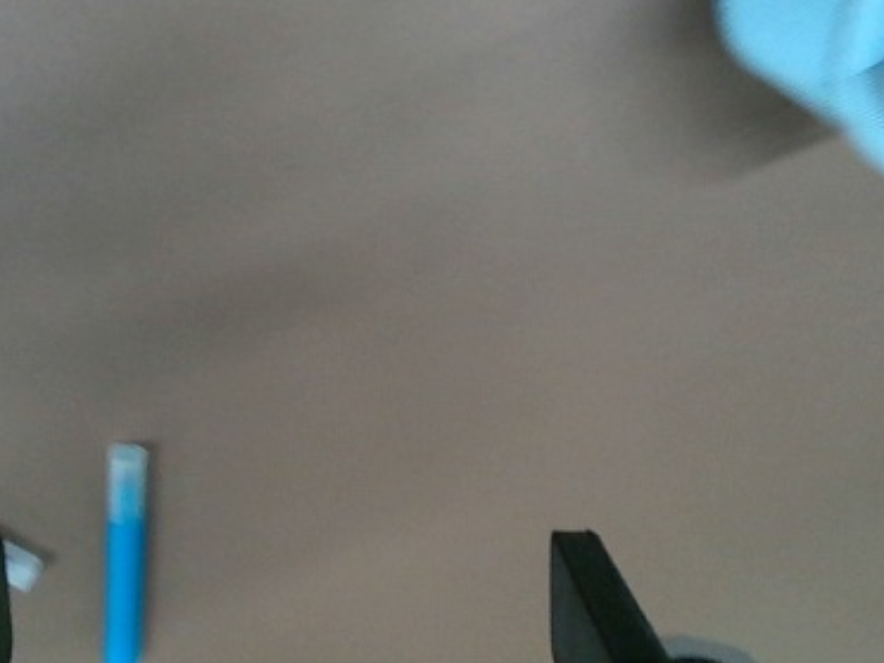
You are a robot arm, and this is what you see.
**How much further along its pointing direction must the tool tip go to reach the level of the blue marker at 127,459?**
24.3 centimetres

**Which way should I jog the tool to line it up with the blue marker at 127,459, left or right?**
left

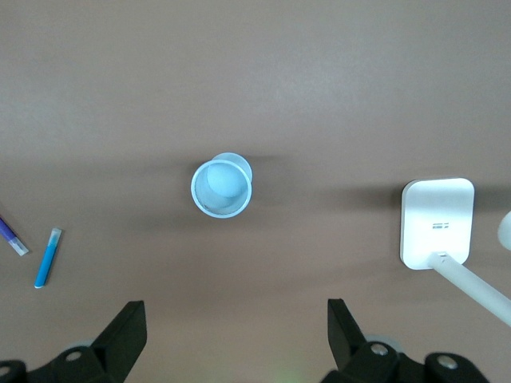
**How much further along its pointing direction must the tool tip go to reach the level of the blue cup at 222,179?**
38.1 centimetres

**Which way should I jog the tool to line it up with the blue cup at 222,179, left or right?**
left

